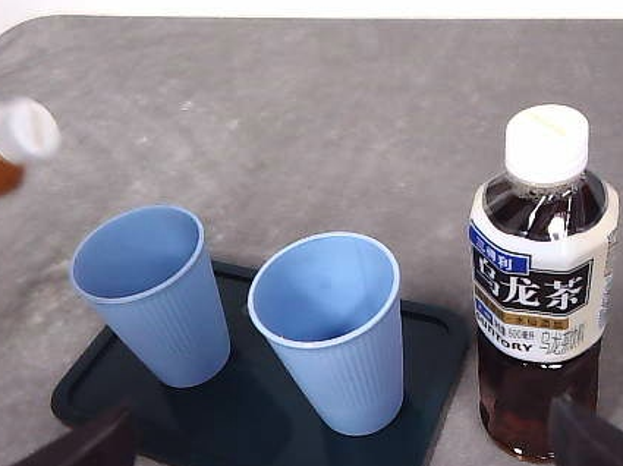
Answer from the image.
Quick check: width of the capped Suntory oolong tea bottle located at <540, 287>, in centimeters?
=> It's about 5.8 centimeters across.
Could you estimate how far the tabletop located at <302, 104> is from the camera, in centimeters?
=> It's roughly 67.9 centimeters from the lens.
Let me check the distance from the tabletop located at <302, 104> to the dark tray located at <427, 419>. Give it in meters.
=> Best guess: 0.391 meters.
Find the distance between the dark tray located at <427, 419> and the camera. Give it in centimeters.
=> About 40.1 centimeters.
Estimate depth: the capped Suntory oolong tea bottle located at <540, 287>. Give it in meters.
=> The capped Suntory oolong tea bottle located at <540, 287> sits about 0.273 meters away.
